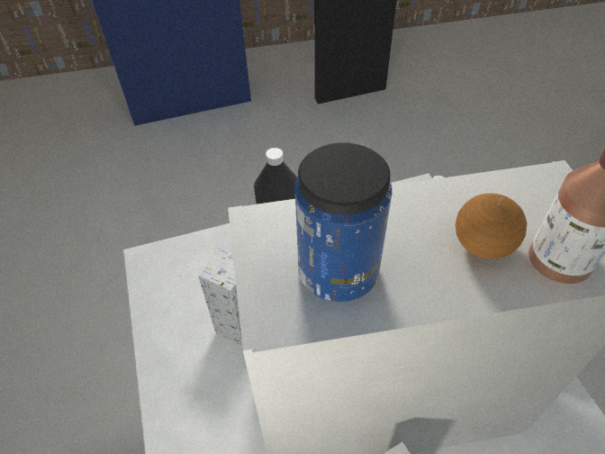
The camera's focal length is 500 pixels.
The jar located at (341, 220) or the spot at (49, 230), farther from camera?
The spot at (49, 230) is the more distant one.

farther from camera: the spot at (163, 372) or the bottle located at (587, 215)?
It would be the spot at (163, 372).

depth from camera for the spot at (127, 331)
About 1.931 m.

Please give distance of the jar located at (341, 220) from the bottle located at (587, 215).
Close to 0.233 m.

Tell me the distance between the camera and the spot at (556, 179).
The depth is 0.643 m.

Depth-wise, the spot at (348, 13) or the spot at (445, 434): which comes first?
The spot at (445, 434) is closer.

What's the depth to the spot at (282, 246)?
That's 0.581 m.

What is the direct line distance between the spot at (49, 230) and the spot at (282, 246)?
The distance is about 2.057 m.

